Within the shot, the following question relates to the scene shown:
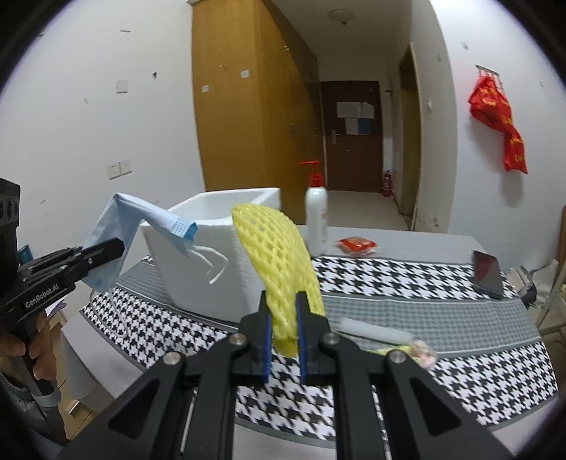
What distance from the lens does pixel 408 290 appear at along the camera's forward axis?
1.071 ft

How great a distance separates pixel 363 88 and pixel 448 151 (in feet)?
9.017

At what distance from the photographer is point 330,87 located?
10.414ft

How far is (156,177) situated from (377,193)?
3513 millimetres

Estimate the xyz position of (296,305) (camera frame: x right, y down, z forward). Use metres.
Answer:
(0.006, 0.035, 0.097)

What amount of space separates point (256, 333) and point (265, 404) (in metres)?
0.184

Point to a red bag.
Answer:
(503, 123)

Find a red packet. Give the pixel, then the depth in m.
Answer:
(357, 245), 0.447 m

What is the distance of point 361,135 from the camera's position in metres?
3.369

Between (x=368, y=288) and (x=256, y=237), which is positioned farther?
(x=368, y=288)

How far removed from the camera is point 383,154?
336.0cm

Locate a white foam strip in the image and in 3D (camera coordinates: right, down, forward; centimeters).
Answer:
[375, 333], at (12.5, 13.8, 25.0)

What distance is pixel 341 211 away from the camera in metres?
2.953

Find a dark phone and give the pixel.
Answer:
[487, 274]

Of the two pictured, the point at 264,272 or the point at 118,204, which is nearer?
the point at 264,272

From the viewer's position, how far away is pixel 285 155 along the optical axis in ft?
6.091

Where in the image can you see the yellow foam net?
[279, 254]

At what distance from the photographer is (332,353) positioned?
0.213 ft

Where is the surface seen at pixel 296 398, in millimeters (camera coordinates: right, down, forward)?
(15, 185, 186)

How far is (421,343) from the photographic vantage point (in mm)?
198

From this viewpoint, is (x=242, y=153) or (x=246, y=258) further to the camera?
(x=242, y=153)

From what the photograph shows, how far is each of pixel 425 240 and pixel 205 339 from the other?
0.542m
